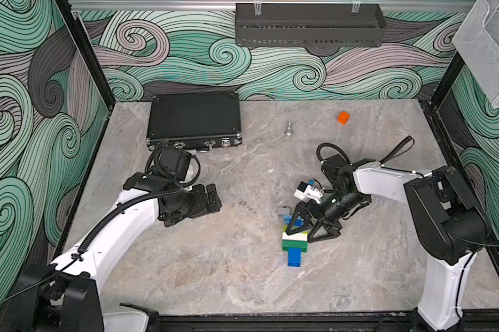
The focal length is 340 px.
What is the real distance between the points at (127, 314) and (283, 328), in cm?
36.0
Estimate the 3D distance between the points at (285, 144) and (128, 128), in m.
0.542
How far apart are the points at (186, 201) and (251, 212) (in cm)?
28.3
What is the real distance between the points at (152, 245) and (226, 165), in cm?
31.0
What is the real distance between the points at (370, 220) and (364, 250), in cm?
9.1
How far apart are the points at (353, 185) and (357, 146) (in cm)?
39.9
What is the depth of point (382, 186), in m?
0.656
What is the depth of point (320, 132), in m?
1.154
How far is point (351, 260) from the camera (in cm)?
87.5
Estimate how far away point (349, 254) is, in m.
0.886
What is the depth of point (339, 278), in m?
0.847
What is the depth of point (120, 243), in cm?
49.6
